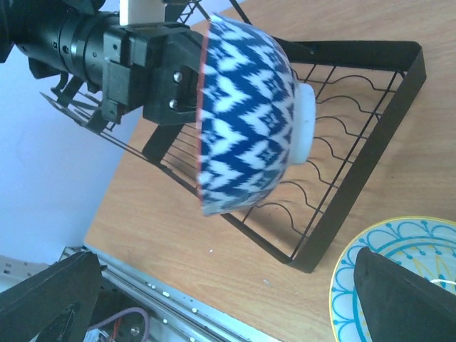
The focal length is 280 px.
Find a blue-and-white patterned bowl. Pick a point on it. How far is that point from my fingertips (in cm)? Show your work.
Where the fingertips would meet: pixel (227, 268), depth ~ 9.5 cm
Blue-and-white patterned bowl: pixel (255, 122), depth ~ 11.9 cm
Ahead = object depth - fingertip depth = 11.9 - 9.5 = 2.4 cm
Right of the fingertips ~ 1.2 cm
Down from the fingertips ~ -5.3 cm
Distance = sqrt(ahead**2 + right**2 + down**2) = sqrt(2.4**2 + 1.2**2 + (-5.3)**2) = 5.9 cm
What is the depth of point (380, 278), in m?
0.080
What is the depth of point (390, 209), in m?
0.313
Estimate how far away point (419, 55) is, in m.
0.296
